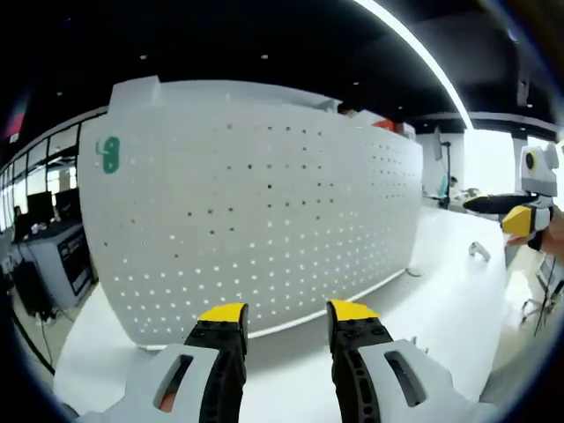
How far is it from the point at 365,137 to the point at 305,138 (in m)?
0.129

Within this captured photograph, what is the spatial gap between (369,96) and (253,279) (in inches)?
152.60

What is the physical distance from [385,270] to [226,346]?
452mm

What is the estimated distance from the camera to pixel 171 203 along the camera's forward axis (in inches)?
7.53

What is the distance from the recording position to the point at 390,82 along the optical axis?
2.236 metres

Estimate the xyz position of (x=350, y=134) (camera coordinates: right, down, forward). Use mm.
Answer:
(109, -135, 277)

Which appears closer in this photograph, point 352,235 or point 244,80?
point 352,235

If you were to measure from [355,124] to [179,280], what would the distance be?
36.5 cm

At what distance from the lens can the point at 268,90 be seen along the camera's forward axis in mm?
2481

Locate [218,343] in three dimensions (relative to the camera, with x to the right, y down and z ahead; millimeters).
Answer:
(-28, 55, 63)

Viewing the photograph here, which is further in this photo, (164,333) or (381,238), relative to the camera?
(381,238)

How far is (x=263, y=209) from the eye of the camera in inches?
9.54

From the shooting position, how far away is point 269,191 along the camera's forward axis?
0.240 meters

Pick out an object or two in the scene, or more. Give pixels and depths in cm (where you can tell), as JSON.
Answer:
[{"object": "pegboard", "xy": [256, 221], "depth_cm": 24.2}, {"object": "counter", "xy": [458, 282]}]

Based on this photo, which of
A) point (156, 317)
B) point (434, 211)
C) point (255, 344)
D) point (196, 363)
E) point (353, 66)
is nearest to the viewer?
point (196, 363)

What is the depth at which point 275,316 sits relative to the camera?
0.950 feet

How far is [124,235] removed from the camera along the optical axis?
169 mm

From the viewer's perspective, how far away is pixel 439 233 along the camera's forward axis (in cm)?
74.3
